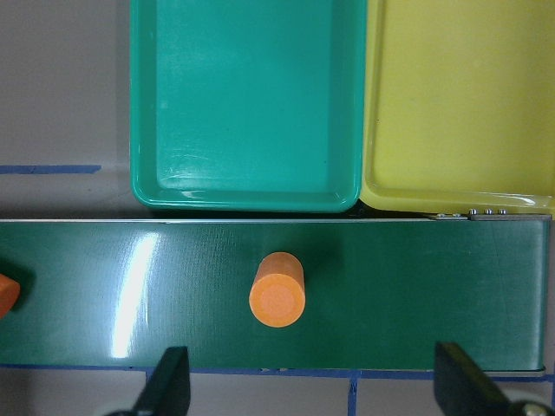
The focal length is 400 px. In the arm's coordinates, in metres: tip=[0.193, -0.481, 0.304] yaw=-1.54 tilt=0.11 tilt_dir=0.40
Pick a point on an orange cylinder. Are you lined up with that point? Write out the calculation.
Orange cylinder: pixel (276, 299)
Going straight down, the gripper lands at: (303, 274)
Offset right in the image: about -0.021 m
Offset up in the image: about -0.013 m
Image right, in the arm's axes = (cos(yaw), sin(yaw)) = (cos(-1.54), sin(-1.54)) = (0.031, -1.000)
Image up, in the arm's axes = (-sin(yaw), cos(yaw)) = (1.000, 0.031)
Move = offset right * image right + offset up * image up = -0.021 * (0.031, -1.000) + (-0.013) * (1.000, 0.031) = (-0.014, 0.021) m
Target = tip + move = (0.193, -0.481) + (-0.014, 0.021) = (0.179, -0.460) m
Length of the move = sqrt((-0.014)^2 + 0.021^2) = 0.025 m
Lined up (within 0.02 m)? 0.025 >= 0.02, so no
